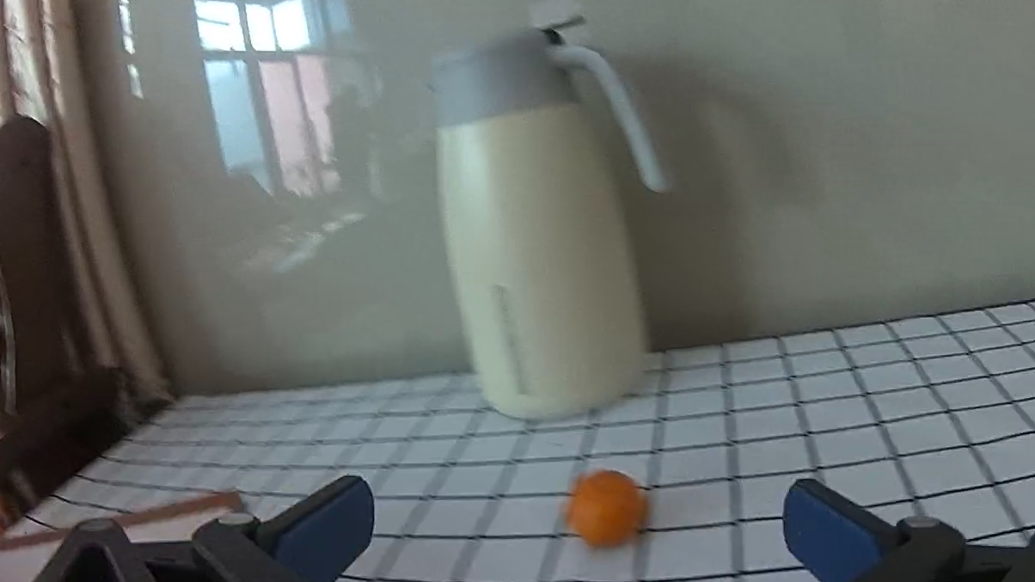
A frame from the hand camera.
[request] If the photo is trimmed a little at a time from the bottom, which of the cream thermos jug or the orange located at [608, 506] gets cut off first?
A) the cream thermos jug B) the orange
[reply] B) the orange
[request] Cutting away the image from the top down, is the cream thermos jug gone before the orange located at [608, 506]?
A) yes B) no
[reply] A) yes
